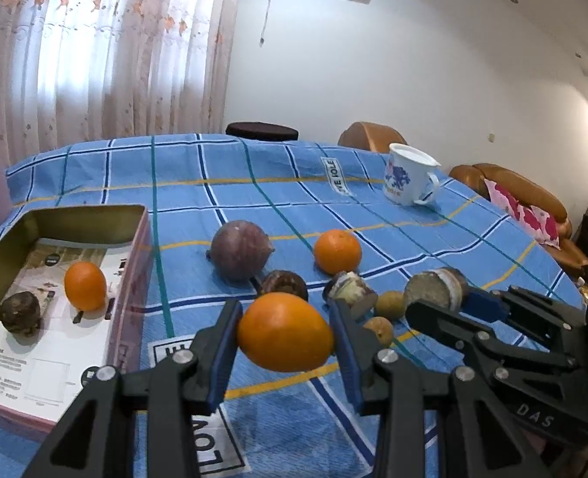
How far away does the large round purple fruit located at (240, 250) sit from the point where this was shot? ~20.0 centimetres
Need the farther of the blue checked tablecloth located at (293, 203) and the bright mandarin located at (338, 251) from the camera. The blue checked tablecloth
Do you think the brown dimpled fruit located at (285, 284) or the spot at (195, 45) is closer to the camera? The brown dimpled fruit located at (285, 284)
I want the one farther from the camera, the spot at (299, 282) or the white enamel mug located at (408, 181). The white enamel mug located at (408, 181)
The tin box located at (139, 246) or the spot at (361, 266): which one is nearer the camera? The tin box located at (139, 246)
